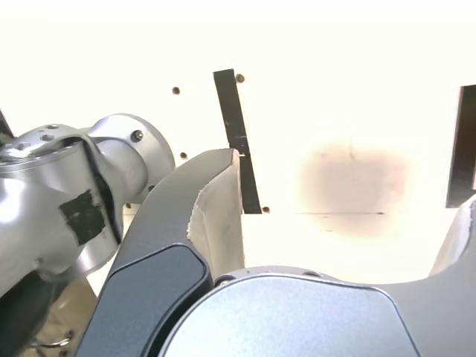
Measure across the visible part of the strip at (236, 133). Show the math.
Real span ~ 14.9 cm
Endpoints: (223, 70), (254, 213)
Span in pixels = sqrt((254 - 223)**2 + (213 - 70)**2) = 146 px
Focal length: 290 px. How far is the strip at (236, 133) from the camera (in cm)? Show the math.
Depth = focal length * real span / span in pixels = 290 * 14.9 / 146 = 29.6 cm
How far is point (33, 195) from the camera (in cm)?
19.8
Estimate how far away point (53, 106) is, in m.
0.324
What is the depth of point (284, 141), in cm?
27.1
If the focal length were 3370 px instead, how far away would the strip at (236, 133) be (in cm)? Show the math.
Depth = focal length * real span / span in pixels = 3370 * 14.9 / 146 = 343.9 cm
